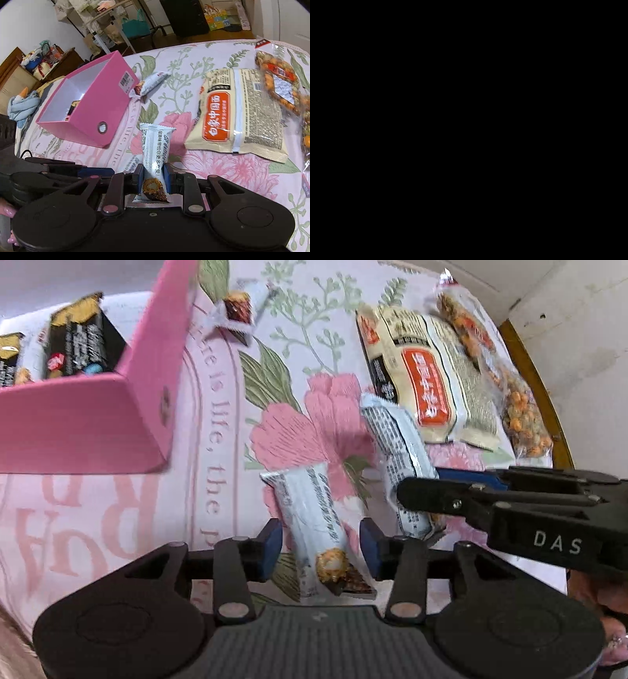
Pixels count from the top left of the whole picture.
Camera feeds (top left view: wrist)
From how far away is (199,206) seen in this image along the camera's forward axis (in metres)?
0.059

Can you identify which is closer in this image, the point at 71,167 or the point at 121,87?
the point at 71,167

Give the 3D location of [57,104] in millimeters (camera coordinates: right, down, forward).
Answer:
(-340, -109, 430)

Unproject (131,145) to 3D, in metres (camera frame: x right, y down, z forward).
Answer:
(-0.040, 0.019, 0.272)

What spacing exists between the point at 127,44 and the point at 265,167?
4.884ft

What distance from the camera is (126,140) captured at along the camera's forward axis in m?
0.290

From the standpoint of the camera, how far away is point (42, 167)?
13.9 cm

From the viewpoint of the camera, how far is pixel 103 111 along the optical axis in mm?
280

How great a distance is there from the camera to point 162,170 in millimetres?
143

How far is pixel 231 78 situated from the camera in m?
0.201

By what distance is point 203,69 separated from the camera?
0.292 metres

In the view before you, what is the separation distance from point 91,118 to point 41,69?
1.416 metres

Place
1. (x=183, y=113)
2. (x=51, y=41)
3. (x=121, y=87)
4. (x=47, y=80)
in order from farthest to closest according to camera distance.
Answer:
(x=51, y=41) > (x=47, y=80) > (x=121, y=87) > (x=183, y=113)

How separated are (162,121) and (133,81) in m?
0.152

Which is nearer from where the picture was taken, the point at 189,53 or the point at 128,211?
the point at 128,211

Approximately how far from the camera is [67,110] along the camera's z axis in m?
0.466

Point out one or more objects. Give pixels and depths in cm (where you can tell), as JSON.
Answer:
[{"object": "floral cloth", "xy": [222, 174]}, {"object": "orange label", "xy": [217, 117], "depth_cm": 18.5}]

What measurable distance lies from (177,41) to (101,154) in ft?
4.777
